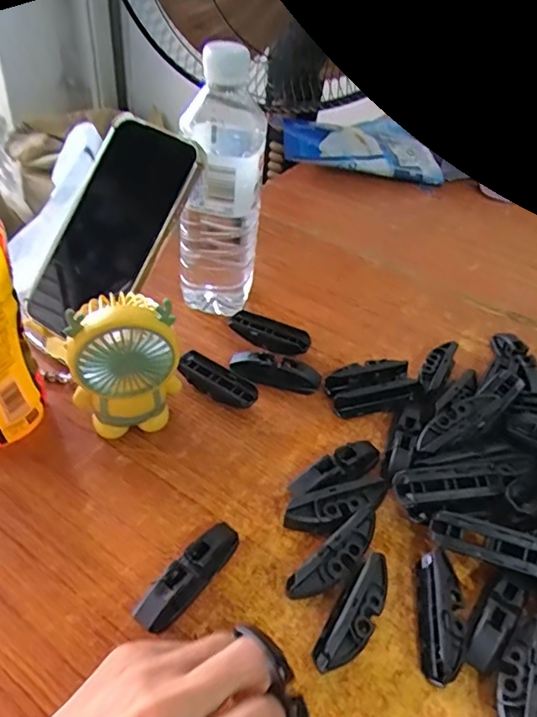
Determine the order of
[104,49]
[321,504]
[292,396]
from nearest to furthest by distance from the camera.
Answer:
[321,504]
[292,396]
[104,49]

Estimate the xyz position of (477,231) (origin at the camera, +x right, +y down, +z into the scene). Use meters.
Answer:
(0.249, -0.152, 0.655)

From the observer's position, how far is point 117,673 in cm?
23.0

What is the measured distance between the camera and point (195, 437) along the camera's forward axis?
1.311 ft

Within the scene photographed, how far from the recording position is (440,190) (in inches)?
29.23

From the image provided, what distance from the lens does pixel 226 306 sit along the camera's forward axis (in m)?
0.513

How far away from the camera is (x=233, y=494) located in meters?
0.367

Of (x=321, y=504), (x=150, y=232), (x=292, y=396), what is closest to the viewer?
(x=321, y=504)

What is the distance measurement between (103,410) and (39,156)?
3.216 ft

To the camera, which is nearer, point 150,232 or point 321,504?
point 321,504

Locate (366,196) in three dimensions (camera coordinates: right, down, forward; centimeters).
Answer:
(12.6, -20.9, 71.0)

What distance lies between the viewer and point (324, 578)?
316 mm

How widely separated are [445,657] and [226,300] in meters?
0.335

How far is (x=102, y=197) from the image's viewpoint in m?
0.416

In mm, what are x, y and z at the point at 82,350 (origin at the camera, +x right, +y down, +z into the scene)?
(-110, -5, 325)

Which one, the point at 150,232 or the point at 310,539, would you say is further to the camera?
the point at 150,232

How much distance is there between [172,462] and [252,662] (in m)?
0.168

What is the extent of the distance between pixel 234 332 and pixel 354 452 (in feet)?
0.545

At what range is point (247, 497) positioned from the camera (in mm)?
366

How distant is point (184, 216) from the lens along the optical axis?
46.3 cm

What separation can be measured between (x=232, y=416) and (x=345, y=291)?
0.665 feet

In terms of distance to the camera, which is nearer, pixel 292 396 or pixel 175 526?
pixel 175 526

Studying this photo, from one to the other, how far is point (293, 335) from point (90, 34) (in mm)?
1230
